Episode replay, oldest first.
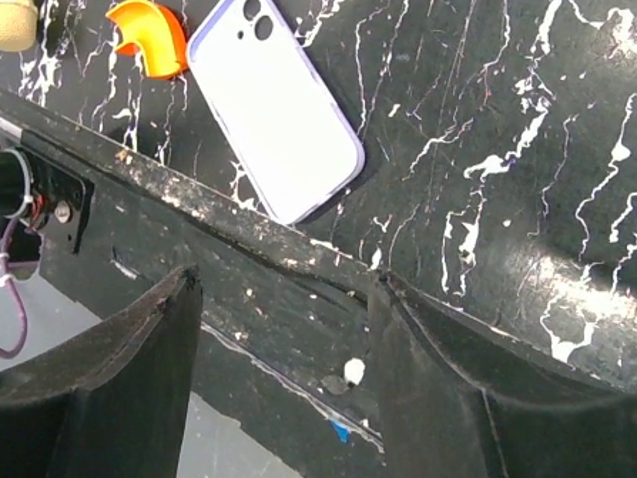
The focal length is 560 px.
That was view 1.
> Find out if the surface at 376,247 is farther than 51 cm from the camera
No.
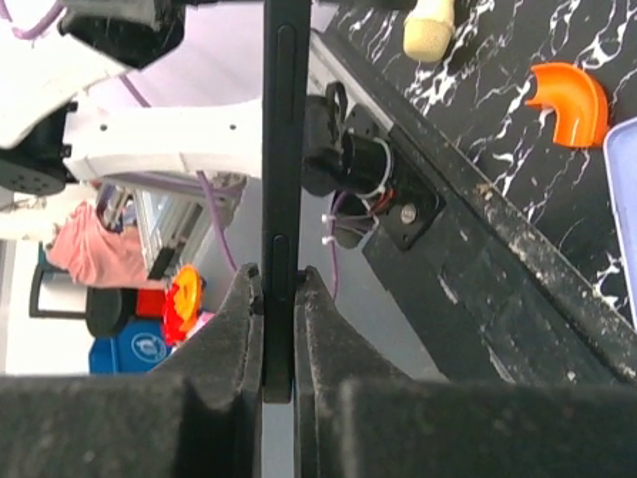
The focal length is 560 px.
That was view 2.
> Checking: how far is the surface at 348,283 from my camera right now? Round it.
63 cm.
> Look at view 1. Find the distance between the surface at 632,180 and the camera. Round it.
25 cm.
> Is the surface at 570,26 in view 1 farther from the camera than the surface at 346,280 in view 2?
No.
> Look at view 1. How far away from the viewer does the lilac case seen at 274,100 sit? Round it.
35 cm.
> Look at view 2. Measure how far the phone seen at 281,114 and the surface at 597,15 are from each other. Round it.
43 cm.
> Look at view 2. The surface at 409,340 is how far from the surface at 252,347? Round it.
47 cm.
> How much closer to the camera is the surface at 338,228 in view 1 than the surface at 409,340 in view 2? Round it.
20 cm.
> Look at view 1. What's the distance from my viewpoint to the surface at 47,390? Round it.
7 cm.
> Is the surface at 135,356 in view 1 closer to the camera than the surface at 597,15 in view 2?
Yes.
